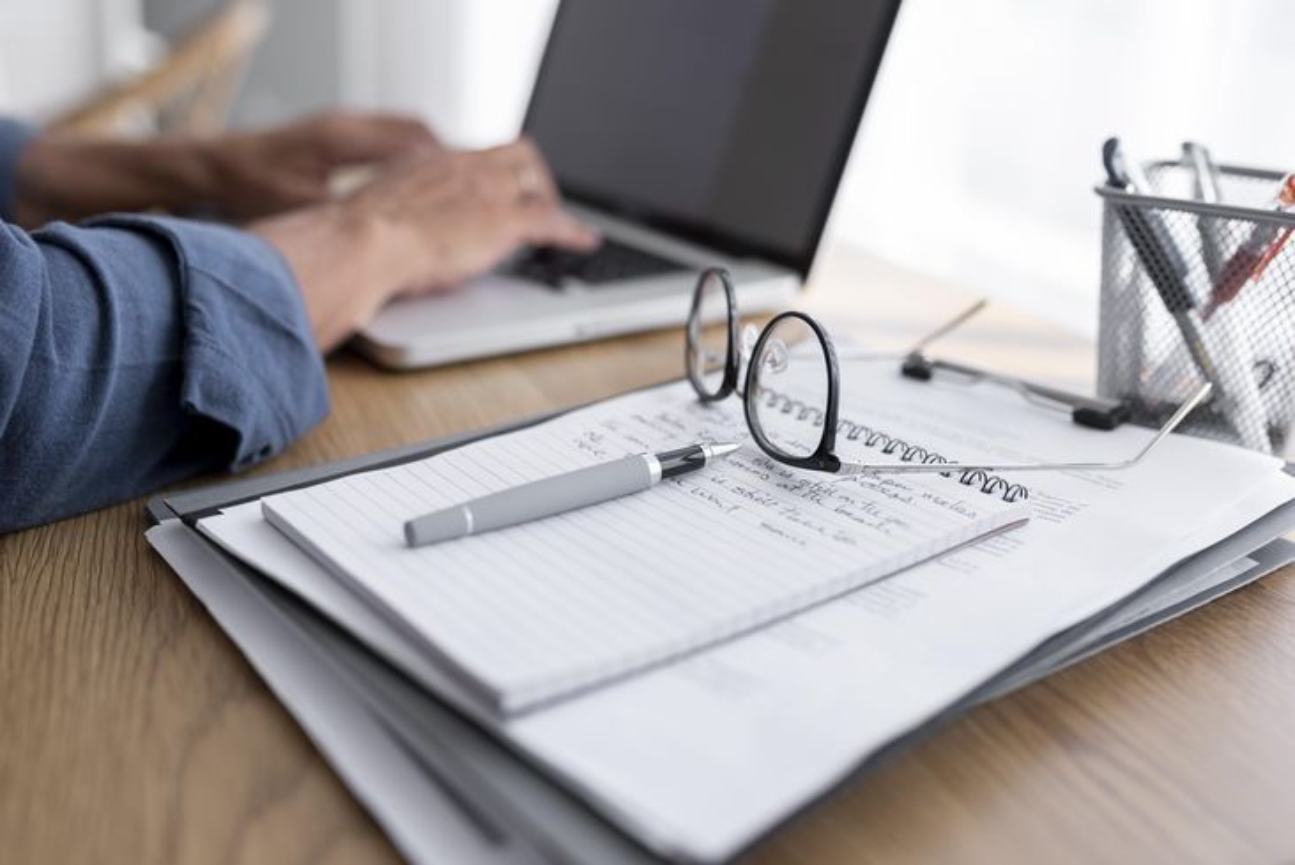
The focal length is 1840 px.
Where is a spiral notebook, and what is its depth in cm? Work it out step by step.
Pixel: (628, 543)
Edge pixels: (283, 533), (1026, 512)
Size in pixels = sqrt((1026 - 283)**2 + (533 - 512)**2) = 743 px
Actual size ~ 22.3 cm
Depth = focal length * actual size / size in pixels = 1840 * 22.3 / 743 = 55.2 cm
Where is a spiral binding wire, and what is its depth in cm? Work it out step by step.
Pixel: (899, 448)
Edge pixels: (761, 395), (1026, 497)
Size in pixels = sqrt((1026 - 761)**2 + (497 - 395)**2) = 284 px
Actual size ~ 9.6 cm
Depth = focal length * actual size / size in pixels = 1840 * 9.6 / 284 = 62.2 cm
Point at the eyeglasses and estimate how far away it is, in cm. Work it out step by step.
Pixel: (812, 388)
Edge pixels: (685, 352), (1141, 459)
Size in pixels = sqrt((1141 - 685)**2 + (459 - 352)**2) = 468 px
Actual size ~ 16.8 cm
Depth = focal length * actual size / size in pixels = 1840 * 16.8 / 468 = 66.1 cm
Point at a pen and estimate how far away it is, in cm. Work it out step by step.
Pixel: (561, 492)
Edge pixels: (406, 535), (738, 446)
Size in pixels = sqrt((738 - 406)**2 + (535 - 446)**2) = 344 px
Actual size ~ 10.7 cm
Depth = focal length * actual size / size in pixels = 1840 * 10.7 / 344 = 57.2 cm
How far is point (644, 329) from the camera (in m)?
0.852
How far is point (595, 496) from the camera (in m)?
0.581
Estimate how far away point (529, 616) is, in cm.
51.5
